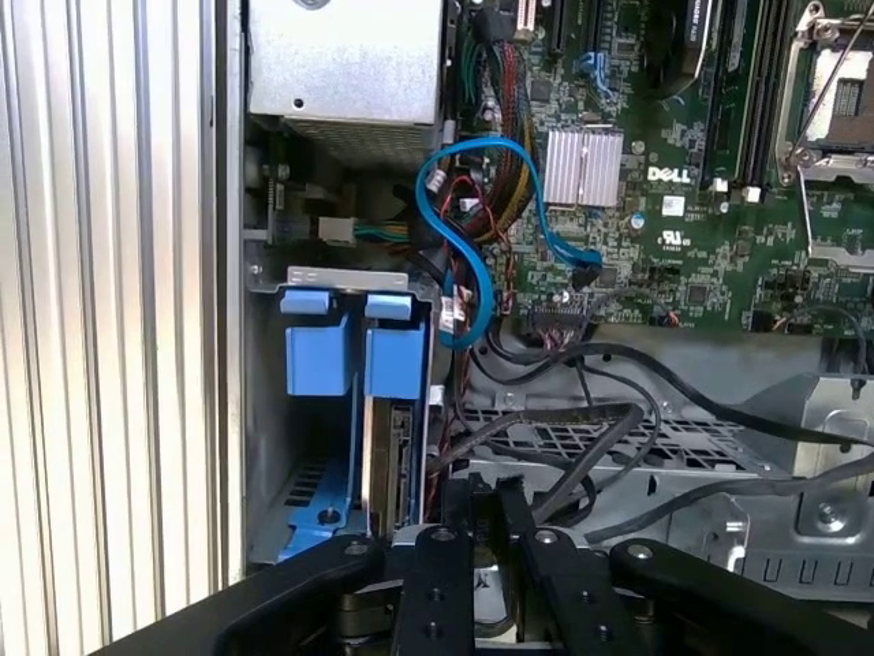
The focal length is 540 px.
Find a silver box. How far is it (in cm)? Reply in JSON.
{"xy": [353, 81], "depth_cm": 17.6}
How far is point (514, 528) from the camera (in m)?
0.118
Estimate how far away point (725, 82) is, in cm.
30.7
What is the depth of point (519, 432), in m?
0.311
